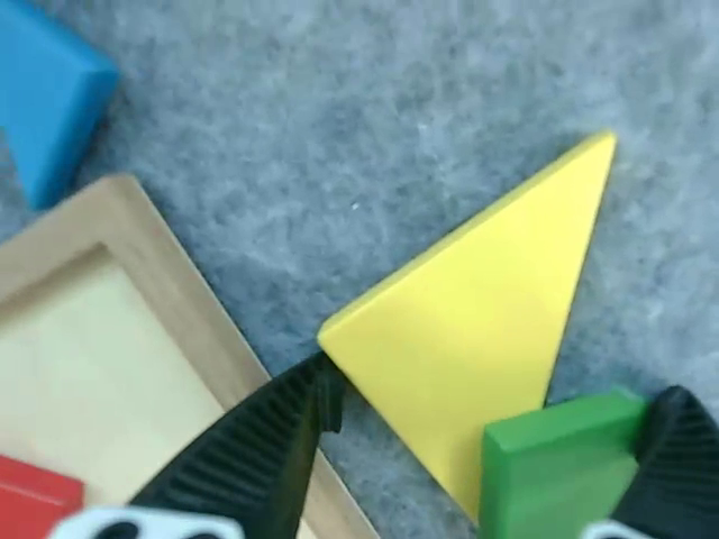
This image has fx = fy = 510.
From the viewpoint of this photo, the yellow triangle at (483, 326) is 10cm away.
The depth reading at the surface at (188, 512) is 7cm.
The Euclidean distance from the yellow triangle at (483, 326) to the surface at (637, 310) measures 3cm.
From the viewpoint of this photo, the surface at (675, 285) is 10cm away.
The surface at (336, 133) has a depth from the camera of 10cm.
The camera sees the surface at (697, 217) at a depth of 10cm.
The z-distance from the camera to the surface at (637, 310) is 10cm.
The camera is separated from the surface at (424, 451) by 11cm.
